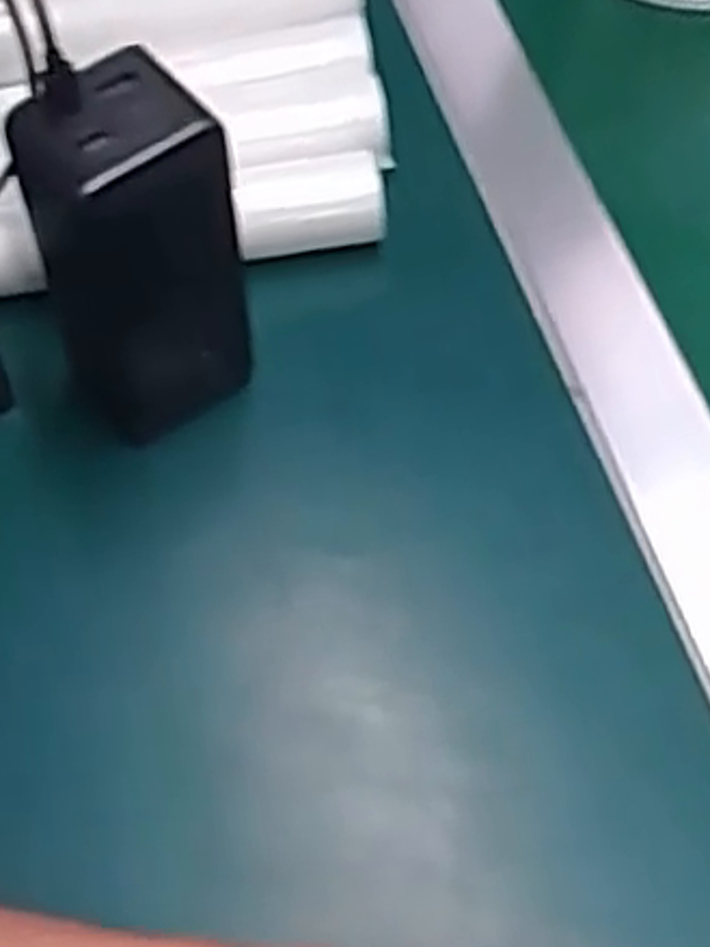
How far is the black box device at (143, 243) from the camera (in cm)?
45.3
